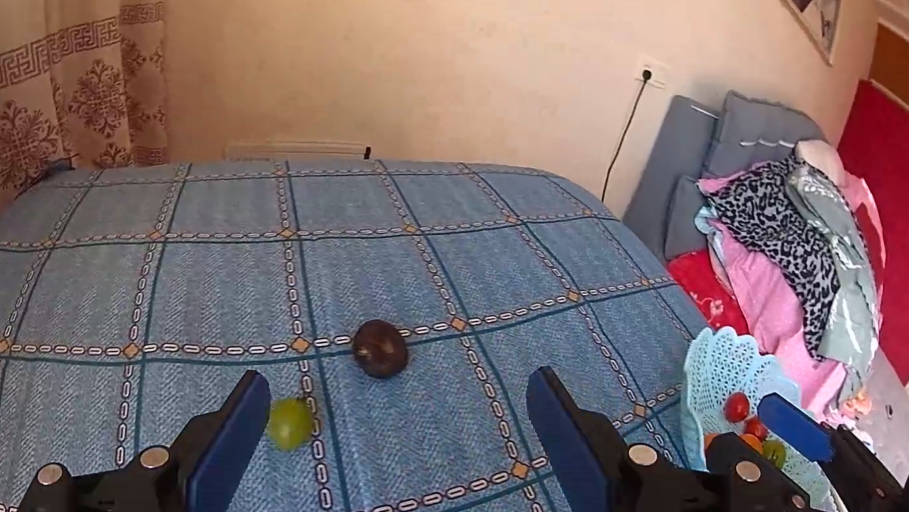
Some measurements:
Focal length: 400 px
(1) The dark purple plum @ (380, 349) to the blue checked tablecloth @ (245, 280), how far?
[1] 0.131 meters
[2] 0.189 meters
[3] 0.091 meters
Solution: [1]
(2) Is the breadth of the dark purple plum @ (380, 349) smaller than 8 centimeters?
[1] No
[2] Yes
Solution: [2]
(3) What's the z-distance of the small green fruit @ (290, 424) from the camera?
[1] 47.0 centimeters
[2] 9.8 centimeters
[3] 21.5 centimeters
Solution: [3]
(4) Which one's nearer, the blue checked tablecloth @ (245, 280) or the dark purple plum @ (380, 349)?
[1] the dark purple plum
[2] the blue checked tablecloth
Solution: [1]
